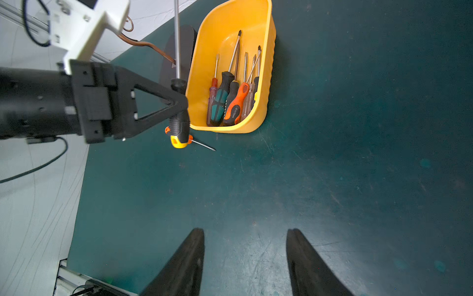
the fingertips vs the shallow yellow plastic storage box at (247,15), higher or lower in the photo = lower
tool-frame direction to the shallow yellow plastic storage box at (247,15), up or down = up
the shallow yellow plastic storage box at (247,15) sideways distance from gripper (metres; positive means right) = +0.016
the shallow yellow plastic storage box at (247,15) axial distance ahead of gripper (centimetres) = 37.2
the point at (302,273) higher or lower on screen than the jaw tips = lower
